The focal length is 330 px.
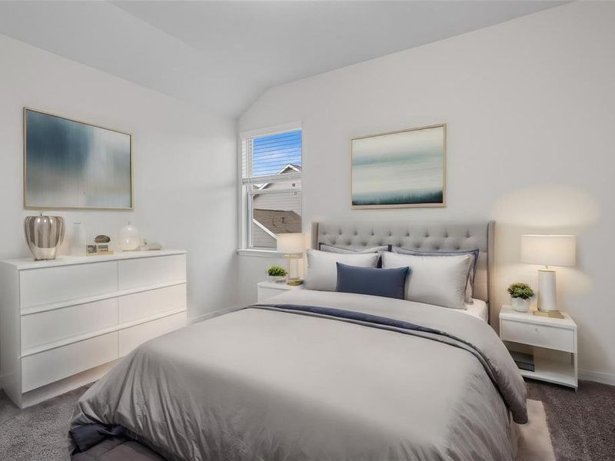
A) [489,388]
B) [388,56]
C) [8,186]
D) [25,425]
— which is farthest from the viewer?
[388,56]

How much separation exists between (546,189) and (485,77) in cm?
110

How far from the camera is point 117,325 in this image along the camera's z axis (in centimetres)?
272

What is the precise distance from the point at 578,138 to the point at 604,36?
0.75 m

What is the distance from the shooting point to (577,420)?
2.03 metres

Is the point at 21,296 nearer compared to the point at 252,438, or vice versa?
the point at 252,438

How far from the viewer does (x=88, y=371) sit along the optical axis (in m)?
2.60

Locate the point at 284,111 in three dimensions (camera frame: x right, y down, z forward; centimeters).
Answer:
(-28, -145, 406)

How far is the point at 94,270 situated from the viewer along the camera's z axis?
2566 mm

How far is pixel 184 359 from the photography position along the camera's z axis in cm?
151

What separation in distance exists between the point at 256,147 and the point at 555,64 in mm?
3181

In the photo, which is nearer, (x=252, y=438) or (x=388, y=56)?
(x=252, y=438)

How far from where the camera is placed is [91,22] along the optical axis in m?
2.65

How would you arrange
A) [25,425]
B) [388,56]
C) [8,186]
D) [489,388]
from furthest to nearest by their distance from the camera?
1. [388,56]
2. [8,186]
3. [25,425]
4. [489,388]

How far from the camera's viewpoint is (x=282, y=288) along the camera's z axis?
11.1 feet

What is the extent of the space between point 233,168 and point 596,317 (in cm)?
399

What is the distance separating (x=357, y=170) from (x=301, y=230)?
3.23 feet

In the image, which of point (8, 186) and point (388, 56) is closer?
point (8, 186)

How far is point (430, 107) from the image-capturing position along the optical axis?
10.5 ft

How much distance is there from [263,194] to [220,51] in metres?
1.74

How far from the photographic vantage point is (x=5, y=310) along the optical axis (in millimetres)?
2347

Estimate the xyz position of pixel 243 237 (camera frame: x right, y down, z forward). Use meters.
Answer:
(-0.87, 0.10, 4.52)

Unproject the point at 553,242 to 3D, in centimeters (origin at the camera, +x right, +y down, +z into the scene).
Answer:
(176, 9, 242)
